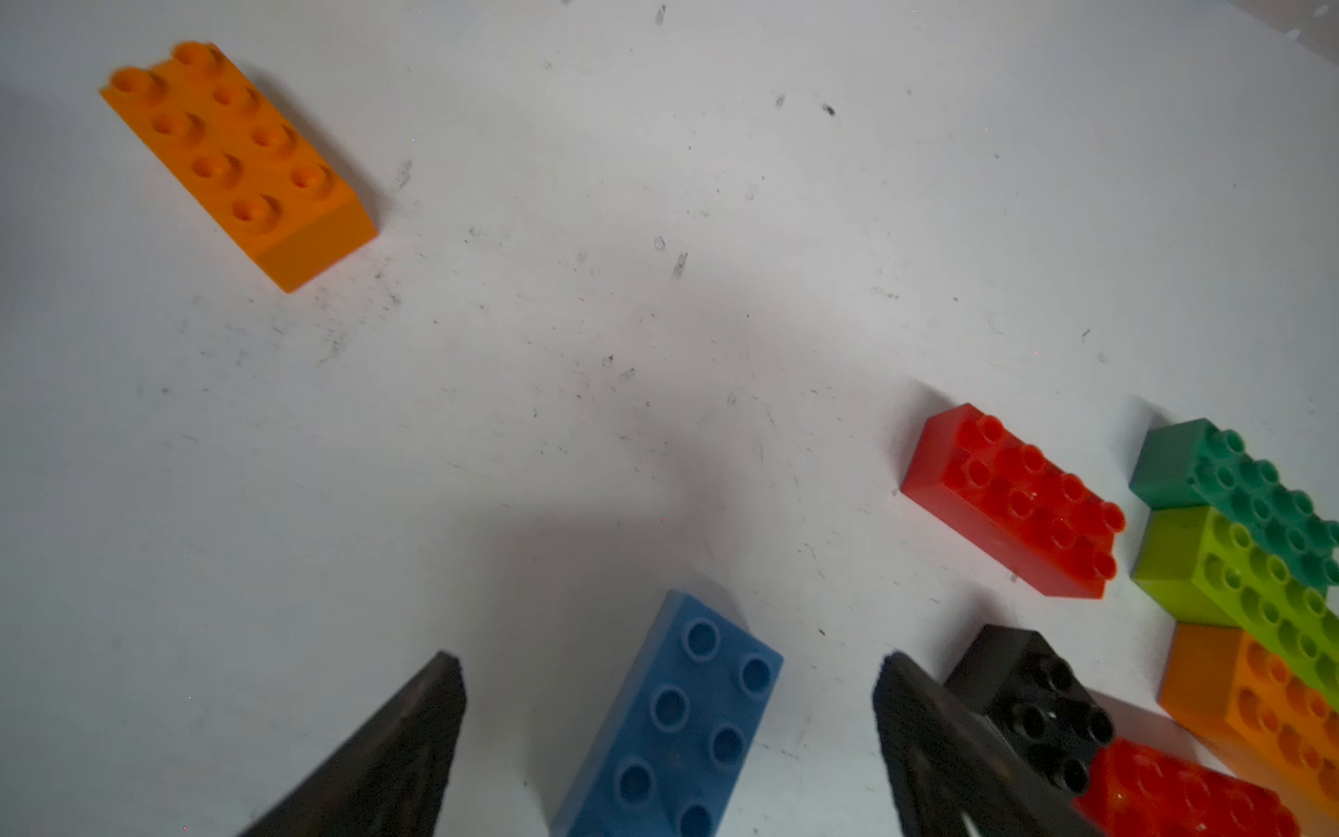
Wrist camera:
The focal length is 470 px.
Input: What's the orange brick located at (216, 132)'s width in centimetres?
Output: 3.0 cm
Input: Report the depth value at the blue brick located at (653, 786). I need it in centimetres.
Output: 10.5 cm
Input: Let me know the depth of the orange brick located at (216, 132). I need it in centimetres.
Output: 12.9 cm
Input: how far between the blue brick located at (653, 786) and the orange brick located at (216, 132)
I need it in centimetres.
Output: 19.4 cm
